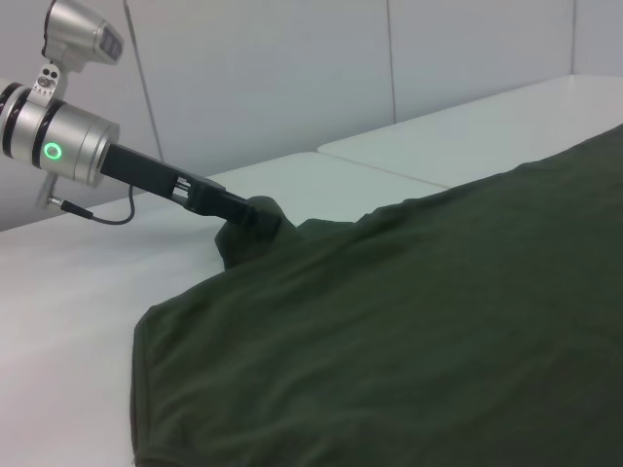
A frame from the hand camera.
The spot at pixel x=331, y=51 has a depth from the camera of 884 mm.
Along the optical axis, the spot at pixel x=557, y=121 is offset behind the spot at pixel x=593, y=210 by 316 mm.
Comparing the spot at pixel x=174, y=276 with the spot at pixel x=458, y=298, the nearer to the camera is the spot at pixel x=458, y=298.
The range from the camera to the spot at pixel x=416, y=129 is 905 mm.
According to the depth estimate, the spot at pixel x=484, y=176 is 655 mm from the camera.
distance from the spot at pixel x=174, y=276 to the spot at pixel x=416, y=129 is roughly 519 mm
